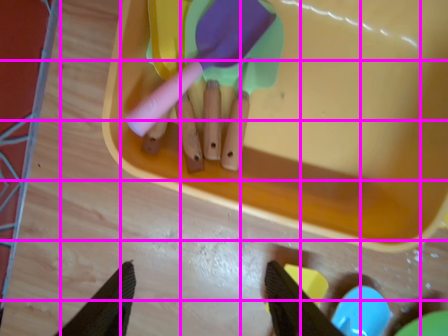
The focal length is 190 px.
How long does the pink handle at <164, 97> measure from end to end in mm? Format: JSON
{"answer_mm": 103}
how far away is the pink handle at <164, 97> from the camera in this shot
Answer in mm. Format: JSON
{"answer_mm": 200}
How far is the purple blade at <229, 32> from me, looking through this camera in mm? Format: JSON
{"answer_mm": 220}
